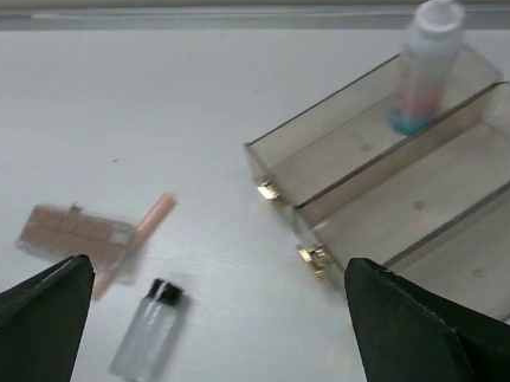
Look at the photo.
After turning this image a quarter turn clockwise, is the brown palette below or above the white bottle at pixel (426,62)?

above

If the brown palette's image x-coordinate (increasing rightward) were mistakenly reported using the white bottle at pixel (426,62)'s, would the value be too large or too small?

too large

